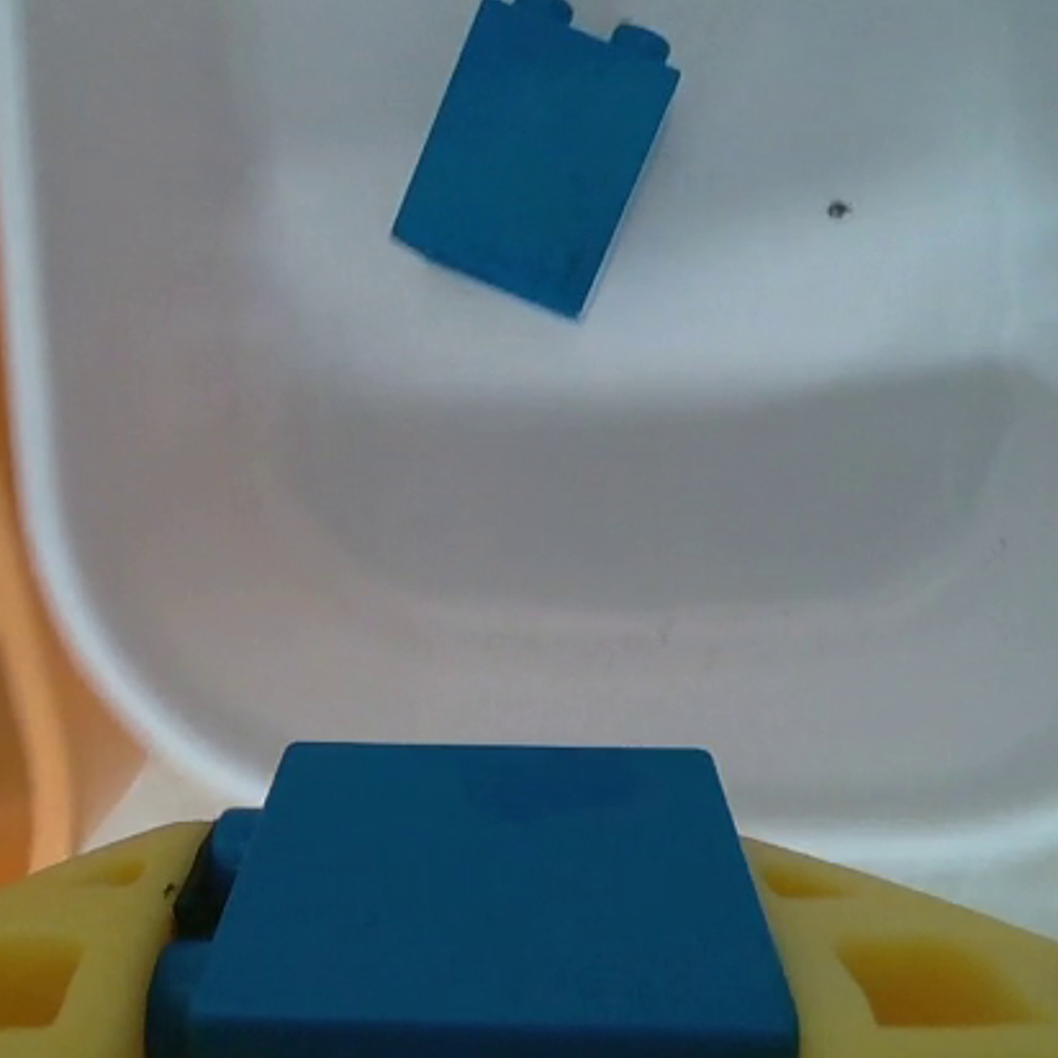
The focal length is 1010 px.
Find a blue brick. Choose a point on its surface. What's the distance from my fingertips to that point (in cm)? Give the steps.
Where the fingertips would meet: at (466, 885), depth ~ 9.3 cm
Blue brick: at (530, 165), depth ~ 15.3 cm
Forward = object depth - fingertip depth = 15.3 - 9.3 = 6.0 cm
Right of the fingertips ~ 1.0 cm
Down from the fingertips ~ -8.6 cm
Total distance = sqrt(forward**2 + right**2 + down**2) = sqrt(6.0**2 + 1.0**2 + (-8.6)**2) = 10.5 cm
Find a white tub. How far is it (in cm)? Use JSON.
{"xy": [884, 504], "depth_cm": 18.2}
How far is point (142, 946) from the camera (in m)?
0.07
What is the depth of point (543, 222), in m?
0.15
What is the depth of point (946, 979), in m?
0.07
